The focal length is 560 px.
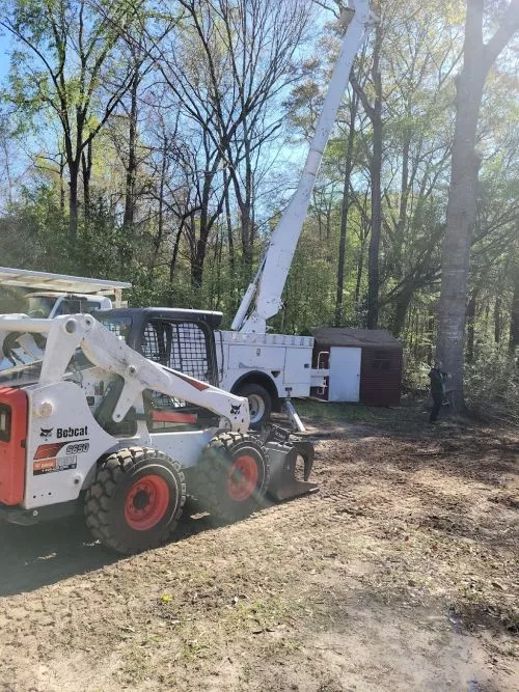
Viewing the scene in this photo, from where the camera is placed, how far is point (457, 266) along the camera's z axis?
50.1 ft

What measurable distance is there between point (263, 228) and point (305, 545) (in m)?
22.0

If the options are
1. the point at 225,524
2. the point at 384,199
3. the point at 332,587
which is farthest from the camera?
the point at 384,199

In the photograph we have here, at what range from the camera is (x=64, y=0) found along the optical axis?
2041 centimetres

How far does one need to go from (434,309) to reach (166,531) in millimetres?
25379

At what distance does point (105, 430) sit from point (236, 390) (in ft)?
18.8

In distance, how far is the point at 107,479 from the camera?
14.8ft

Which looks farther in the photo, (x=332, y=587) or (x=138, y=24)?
(x=138, y=24)

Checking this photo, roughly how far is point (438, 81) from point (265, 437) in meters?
23.7

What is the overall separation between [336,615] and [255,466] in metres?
2.20

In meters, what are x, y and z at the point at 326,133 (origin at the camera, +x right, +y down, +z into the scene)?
(1.45, -4.61, 12.20)

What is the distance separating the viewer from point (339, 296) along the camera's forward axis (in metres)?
24.5

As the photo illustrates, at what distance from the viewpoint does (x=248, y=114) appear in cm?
2256

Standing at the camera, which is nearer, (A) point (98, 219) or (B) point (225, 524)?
(B) point (225, 524)

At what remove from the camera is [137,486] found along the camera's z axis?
471 cm

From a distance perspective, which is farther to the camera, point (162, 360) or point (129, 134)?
point (129, 134)

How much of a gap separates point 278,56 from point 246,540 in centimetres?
2107

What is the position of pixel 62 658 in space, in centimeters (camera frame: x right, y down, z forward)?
(-114, 181, 327)

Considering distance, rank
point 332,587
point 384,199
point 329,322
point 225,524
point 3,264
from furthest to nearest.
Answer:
point 384,199, point 329,322, point 3,264, point 225,524, point 332,587

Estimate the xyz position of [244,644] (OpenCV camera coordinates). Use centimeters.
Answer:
(-9, 183, 345)

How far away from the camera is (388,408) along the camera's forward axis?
17047mm

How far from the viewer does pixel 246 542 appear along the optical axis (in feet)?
16.8

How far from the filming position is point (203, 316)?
243 inches
